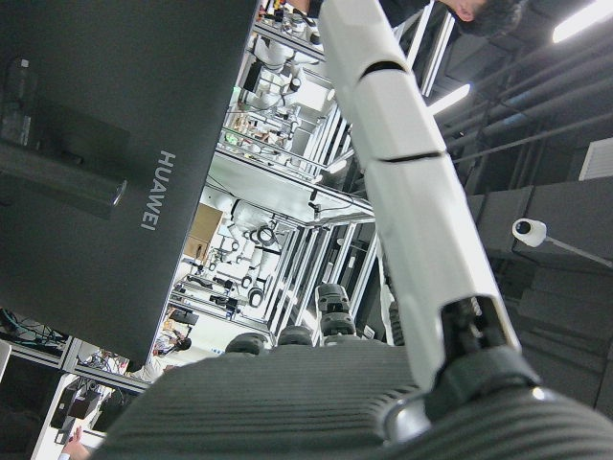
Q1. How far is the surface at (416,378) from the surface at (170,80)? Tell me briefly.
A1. Best guess: 517 mm.

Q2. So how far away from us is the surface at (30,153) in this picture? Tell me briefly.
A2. Estimated at 476 mm.

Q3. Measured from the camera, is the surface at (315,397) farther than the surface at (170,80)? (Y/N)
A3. N

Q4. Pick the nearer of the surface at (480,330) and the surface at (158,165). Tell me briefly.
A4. It looks like the surface at (480,330) is nearer.

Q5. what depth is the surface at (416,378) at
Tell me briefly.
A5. Its depth is about 80 mm.

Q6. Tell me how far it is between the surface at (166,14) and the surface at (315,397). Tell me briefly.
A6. Close to 528 mm.

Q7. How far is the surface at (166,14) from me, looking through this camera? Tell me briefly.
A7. I'd say 501 mm.

